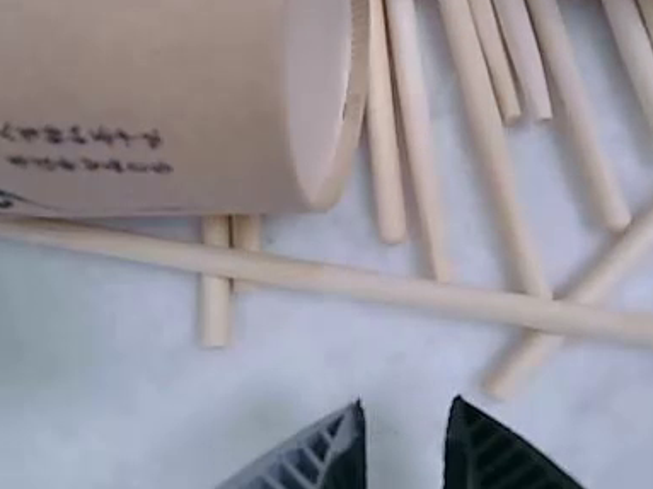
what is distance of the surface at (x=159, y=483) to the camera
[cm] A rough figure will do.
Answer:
18 cm
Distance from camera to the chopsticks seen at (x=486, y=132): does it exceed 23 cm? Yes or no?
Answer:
no
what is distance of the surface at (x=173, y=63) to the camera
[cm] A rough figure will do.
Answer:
11 cm
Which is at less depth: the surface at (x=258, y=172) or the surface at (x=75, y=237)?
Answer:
the surface at (x=258, y=172)
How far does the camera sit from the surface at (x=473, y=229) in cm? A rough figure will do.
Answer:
18 cm
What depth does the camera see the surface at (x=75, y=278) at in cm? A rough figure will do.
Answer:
19 cm
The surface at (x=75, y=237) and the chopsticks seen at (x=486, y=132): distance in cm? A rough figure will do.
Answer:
10 cm
